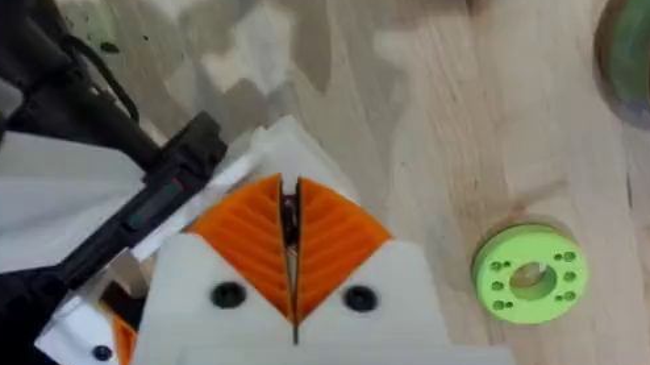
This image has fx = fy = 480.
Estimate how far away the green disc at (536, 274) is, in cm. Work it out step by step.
Actual size ≈ 9.1 cm
Endpoints: (473, 274), (587, 274)
Size in the image = 587 - 473 = 114 px
Depth = focal length × actual size / size in the image = 480 × 9.1 / 114 = 38.3 cm
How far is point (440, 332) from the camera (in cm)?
10.9
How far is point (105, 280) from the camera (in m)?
0.255
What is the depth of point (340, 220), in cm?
15.0
